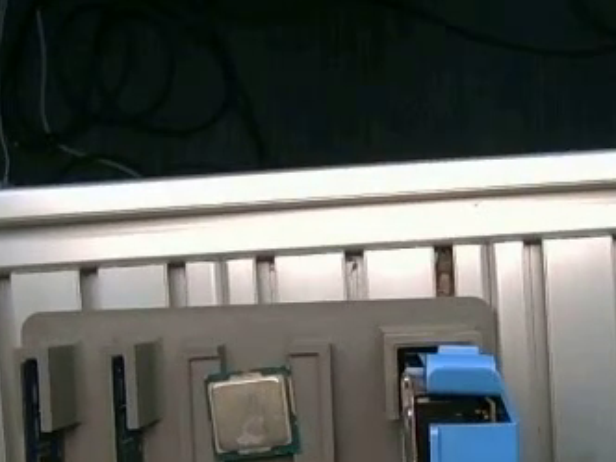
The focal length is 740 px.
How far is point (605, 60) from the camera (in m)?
1.142
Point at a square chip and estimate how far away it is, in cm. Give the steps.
Pixel: (253, 407)
Edges: (247, 372), (258, 457)
Size in the image = √((258 − 247)² + (457 − 372)²) = 86 px
Actual size ≈ 3.6 cm
Depth = focal length × actual size ÷ size in the image = 740 × 3.6 ÷ 86 = 31.0 cm
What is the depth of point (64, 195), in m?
0.325
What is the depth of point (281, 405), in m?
0.309
